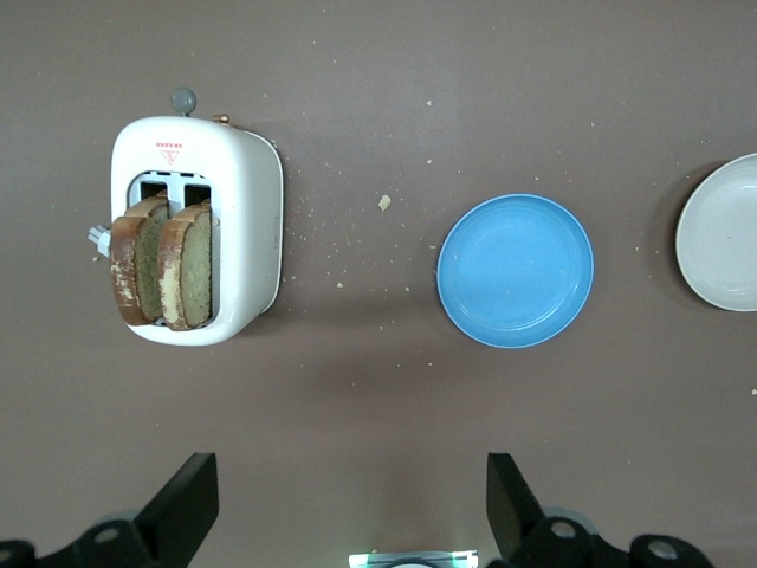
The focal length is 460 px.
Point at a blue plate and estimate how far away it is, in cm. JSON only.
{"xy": [516, 260], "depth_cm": 59.4}
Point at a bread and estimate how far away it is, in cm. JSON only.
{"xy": [185, 237], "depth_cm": 37.6}
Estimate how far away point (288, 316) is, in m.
0.618
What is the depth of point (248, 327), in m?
0.621
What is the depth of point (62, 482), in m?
0.677
